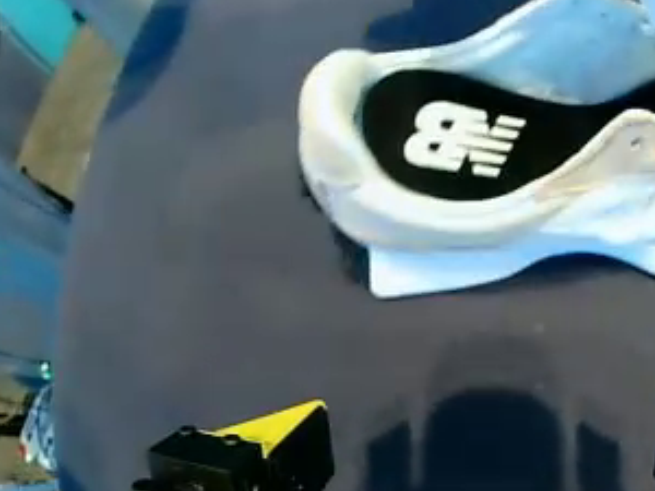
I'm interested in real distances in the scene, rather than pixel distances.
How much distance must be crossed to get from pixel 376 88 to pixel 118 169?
0.269 metres

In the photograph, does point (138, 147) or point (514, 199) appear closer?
point (514, 199)

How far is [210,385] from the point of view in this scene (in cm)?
26.7

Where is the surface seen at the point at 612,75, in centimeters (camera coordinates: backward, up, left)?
(-16.5, 7.9, -12.1)

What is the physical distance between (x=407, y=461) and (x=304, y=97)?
17.7 cm

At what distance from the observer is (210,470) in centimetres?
7.6

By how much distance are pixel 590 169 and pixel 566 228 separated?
32 mm

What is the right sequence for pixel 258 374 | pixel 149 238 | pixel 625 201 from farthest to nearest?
pixel 149 238
pixel 258 374
pixel 625 201

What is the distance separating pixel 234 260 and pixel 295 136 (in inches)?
3.46

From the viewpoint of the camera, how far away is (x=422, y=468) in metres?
0.211

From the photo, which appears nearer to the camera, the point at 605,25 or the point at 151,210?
the point at 605,25

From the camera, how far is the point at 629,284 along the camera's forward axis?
0.197 m

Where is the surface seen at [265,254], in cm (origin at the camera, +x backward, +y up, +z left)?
(-27.8, -0.5, 3.8)

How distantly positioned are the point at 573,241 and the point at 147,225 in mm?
281

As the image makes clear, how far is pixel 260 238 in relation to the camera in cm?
28.3

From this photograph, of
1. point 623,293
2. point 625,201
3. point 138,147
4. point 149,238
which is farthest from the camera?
point 138,147

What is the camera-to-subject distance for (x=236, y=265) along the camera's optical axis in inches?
11.15

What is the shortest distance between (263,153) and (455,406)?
197mm

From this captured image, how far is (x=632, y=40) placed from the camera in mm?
148

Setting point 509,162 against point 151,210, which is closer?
point 509,162

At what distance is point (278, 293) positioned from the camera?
0.876 ft

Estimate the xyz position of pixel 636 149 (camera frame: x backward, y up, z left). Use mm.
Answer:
(-121, 32, -98)

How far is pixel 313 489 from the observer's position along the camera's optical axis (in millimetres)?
106
